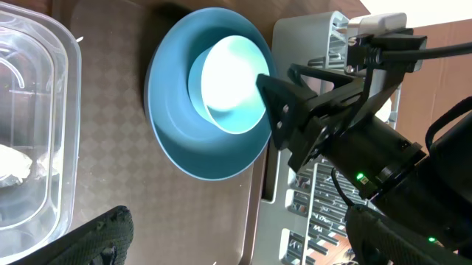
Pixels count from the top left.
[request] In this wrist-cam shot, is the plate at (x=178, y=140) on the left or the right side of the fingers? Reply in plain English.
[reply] Left, as far as I can tell.
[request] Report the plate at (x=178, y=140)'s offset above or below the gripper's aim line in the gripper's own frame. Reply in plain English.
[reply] You'd move 3 in down.
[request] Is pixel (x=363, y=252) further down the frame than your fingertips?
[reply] Yes.
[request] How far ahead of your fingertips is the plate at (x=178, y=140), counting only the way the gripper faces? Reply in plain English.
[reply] Close to 8 in.
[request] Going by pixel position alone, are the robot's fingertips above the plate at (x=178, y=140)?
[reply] No.
